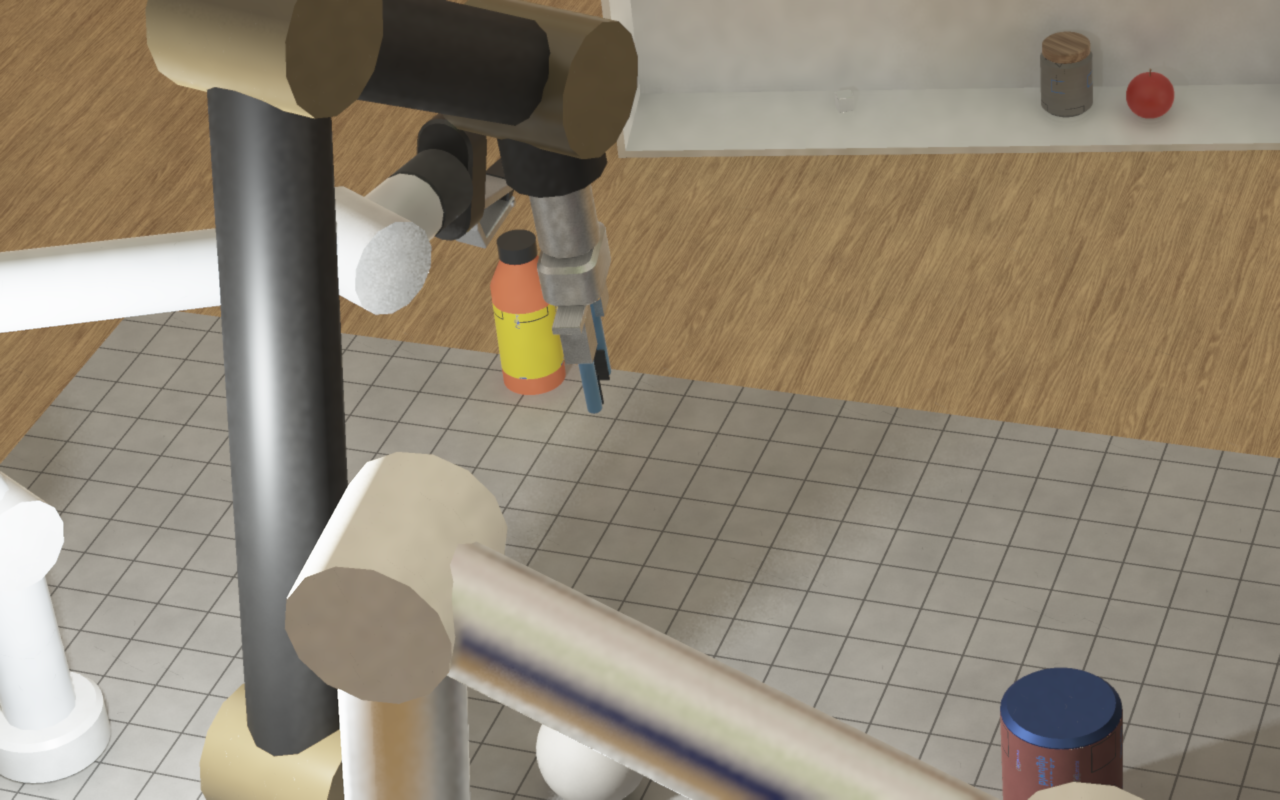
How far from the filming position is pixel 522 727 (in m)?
2.090

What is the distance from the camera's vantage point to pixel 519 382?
7.884 feet

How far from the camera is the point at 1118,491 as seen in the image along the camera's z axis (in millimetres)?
2241

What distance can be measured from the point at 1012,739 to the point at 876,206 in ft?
6.945

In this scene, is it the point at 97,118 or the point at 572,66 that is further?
the point at 97,118

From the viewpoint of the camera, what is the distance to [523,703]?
1583 mm

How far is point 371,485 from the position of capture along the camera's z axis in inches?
63.98

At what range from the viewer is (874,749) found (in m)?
1.541

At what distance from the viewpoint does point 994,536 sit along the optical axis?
87.07 inches

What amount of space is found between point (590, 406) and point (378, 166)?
6.916 ft

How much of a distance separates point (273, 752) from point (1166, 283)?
209.7cm

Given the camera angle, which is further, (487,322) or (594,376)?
(487,322)

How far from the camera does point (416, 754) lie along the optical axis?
1659 mm

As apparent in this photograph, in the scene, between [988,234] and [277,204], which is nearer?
[277,204]

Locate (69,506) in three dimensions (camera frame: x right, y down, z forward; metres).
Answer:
(-0.429, 0.080, 2.343)

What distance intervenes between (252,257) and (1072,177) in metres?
2.380

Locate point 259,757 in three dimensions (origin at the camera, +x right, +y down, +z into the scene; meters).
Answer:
(-0.229, 0.215, 1.876)
